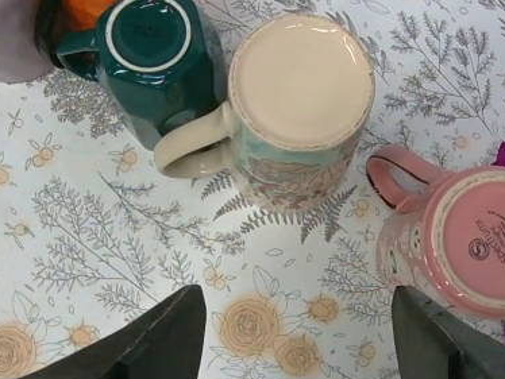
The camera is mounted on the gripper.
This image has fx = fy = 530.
**If the salmon-pink mug at <477, 240> is to end up where the dark teal mug at <153, 51> is now, must it go right or left in the camera view? Format: JSON**
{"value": "left"}

**If every pixel's x is replaced by image width minus x, does the dark teal mug at <153, 51> then sit to the left or right of the salmon-pink mug at <477, 240>? Format: JSON**
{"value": "right"}

